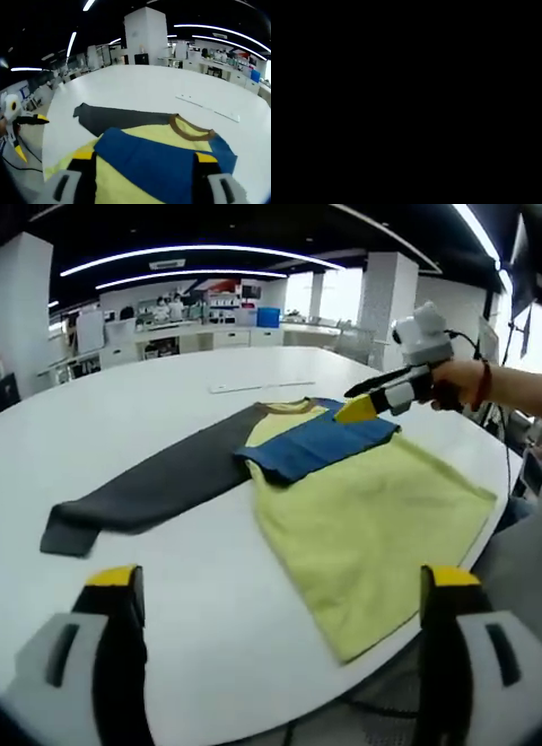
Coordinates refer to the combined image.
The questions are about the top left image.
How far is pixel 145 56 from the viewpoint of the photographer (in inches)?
95.44

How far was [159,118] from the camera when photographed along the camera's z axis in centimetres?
28.5

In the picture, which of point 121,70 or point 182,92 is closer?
point 182,92

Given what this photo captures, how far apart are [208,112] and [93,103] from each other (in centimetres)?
49.3

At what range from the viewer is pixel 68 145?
0.218 m

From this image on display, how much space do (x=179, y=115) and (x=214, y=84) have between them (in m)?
0.482

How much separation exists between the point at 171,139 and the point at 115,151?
0.435ft

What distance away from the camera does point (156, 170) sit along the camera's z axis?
0.455 ft

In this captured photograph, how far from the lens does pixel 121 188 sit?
116 millimetres

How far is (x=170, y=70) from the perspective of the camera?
0.839 meters

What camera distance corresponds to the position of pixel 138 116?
303 millimetres

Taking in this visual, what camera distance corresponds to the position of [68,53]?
3.458 meters

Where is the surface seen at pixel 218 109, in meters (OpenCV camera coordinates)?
(0.319, 0.024, 0.270)

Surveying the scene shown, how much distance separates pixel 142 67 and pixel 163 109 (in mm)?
857

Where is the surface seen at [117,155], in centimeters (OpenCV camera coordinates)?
(-4.0, 11.1, 17.9)

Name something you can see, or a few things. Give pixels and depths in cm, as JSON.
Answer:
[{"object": "thin strip", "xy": [207, 107], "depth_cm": 29.3}, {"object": "blue sleeve", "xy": [161, 160], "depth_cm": 15.4}, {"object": "collar", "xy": [191, 130], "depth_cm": 21.7}, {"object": "grey sleeve", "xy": [111, 119], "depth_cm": 30.6}]

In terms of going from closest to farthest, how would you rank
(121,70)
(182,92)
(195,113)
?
(195,113) < (182,92) < (121,70)

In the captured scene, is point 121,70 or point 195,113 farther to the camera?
point 121,70
